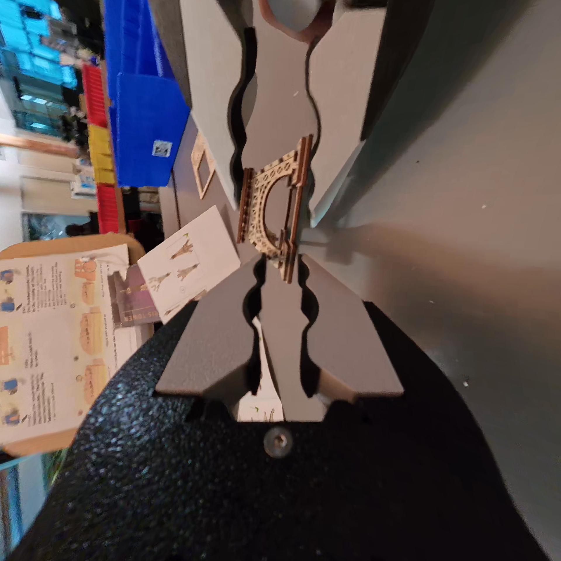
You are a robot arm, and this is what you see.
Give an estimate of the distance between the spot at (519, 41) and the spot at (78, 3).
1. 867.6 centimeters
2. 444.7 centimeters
2
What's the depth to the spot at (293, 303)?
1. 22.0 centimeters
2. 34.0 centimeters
1
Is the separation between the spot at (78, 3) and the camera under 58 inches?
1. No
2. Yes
1
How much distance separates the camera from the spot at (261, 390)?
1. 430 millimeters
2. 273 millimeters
2
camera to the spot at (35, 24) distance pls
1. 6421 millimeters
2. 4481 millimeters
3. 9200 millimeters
2
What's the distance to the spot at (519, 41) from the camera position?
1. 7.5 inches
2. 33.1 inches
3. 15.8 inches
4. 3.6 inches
4
